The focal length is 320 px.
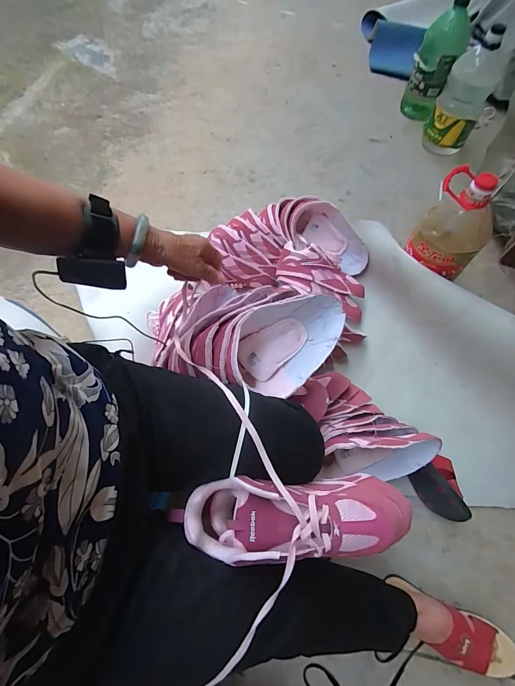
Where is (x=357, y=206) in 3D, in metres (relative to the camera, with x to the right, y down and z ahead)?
(0.357, -0.476, 1.178)

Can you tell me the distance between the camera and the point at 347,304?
853 millimetres

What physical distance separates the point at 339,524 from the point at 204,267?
0.371 m

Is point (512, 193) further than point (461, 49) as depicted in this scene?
No

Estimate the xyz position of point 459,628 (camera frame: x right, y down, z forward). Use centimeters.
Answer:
(36.0, 51.4, 53.2)

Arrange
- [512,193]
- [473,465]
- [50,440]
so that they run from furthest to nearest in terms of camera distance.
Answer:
[512,193] → [473,465] → [50,440]

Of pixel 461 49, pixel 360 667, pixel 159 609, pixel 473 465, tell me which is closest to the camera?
pixel 159 609

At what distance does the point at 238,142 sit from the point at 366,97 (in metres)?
0.560

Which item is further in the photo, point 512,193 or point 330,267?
point 512,193

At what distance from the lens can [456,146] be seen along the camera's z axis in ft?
4.110

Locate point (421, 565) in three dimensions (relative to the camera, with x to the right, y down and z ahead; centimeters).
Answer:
(35.4, 48.4, 65.1)

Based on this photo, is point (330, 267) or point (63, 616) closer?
point (63, 616)

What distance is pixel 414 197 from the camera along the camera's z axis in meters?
1.158

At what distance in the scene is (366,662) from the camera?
1.869ft

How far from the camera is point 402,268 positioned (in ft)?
2.774

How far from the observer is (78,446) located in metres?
0.280

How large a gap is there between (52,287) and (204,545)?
2.960ft

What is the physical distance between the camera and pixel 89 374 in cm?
32.6

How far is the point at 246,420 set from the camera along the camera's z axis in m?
0.396

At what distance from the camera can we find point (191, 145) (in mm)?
1279

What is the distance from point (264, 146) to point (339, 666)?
63.73 inches

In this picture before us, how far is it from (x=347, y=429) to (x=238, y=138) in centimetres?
127.0

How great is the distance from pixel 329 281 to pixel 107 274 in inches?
23.69
